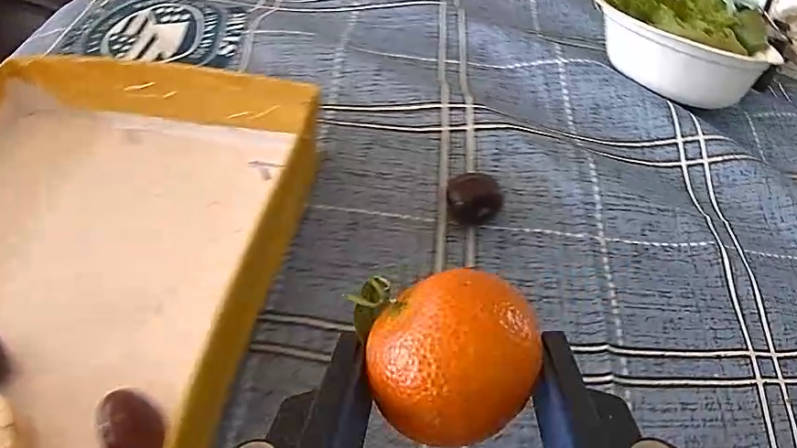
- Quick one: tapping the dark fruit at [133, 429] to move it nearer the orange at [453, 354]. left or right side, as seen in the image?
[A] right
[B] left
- B
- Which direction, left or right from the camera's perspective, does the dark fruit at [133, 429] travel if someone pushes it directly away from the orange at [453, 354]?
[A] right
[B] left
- B
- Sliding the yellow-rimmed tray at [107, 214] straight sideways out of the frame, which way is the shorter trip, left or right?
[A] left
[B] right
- A
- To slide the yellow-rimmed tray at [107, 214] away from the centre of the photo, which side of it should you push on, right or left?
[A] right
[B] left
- A
